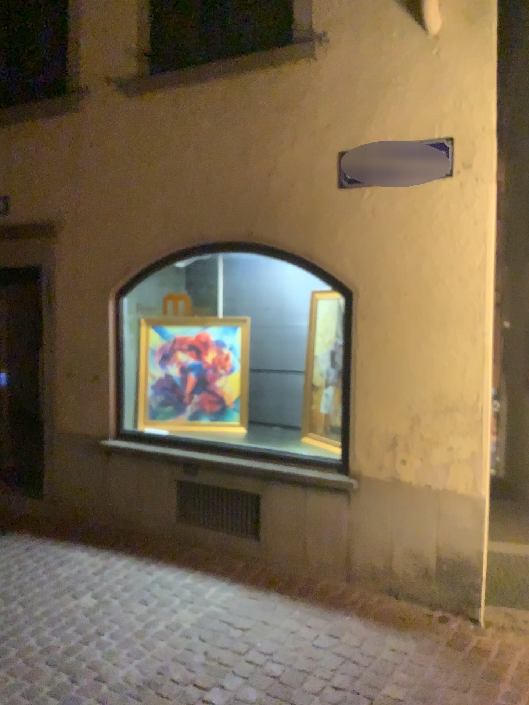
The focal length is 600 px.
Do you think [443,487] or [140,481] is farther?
[140,481]

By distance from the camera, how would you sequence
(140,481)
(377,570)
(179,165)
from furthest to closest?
(140,481) > (179,165) > (377,570)

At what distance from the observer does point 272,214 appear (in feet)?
12.5

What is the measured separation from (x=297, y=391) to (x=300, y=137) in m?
1.94

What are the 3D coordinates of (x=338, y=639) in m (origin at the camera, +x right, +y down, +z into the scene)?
(0.38, 1.49, 3.02)

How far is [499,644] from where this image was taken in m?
3.03

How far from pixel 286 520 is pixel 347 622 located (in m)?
0.80

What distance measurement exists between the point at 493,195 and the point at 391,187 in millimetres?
564

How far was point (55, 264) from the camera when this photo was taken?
15.7 feet

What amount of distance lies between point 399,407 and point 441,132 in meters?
1.54

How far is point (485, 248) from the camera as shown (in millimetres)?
3143

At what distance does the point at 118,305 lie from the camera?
450 centimetres

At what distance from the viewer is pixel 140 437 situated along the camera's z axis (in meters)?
4.50

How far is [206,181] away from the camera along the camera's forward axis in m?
4.03

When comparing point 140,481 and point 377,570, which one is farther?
point 140,481

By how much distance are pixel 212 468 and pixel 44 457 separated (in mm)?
1663

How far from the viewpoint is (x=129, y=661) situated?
285cm

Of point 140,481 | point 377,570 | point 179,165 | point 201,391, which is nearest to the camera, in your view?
point 377,570

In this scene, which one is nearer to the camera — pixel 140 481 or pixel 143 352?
pixel 140 481

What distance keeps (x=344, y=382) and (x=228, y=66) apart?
7.22 feet

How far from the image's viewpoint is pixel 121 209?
440 centimetres

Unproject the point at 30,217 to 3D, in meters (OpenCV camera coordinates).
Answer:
(-1.91, -1.04, 4.89)

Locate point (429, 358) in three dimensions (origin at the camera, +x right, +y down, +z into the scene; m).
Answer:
(0.93, 0.07, 3.33)
